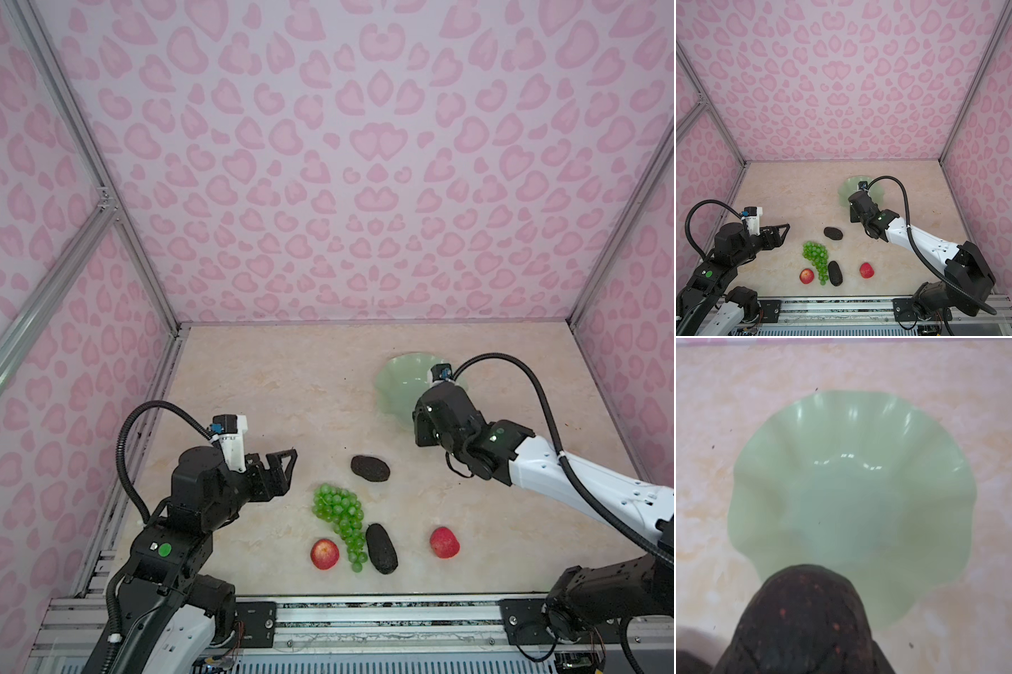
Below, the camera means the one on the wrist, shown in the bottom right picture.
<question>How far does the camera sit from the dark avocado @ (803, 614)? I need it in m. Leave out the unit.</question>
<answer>0.064</answer>
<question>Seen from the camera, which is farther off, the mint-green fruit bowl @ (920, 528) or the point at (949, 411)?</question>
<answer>point at (949, 411)</answer>
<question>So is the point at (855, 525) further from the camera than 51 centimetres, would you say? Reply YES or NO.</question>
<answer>NO</answer>
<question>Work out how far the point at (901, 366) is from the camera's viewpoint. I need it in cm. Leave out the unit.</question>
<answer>38.6</answer>
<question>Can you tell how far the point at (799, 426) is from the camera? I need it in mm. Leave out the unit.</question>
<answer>270</answer>
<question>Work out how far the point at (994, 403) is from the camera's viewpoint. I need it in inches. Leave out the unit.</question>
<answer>14.3</answer>
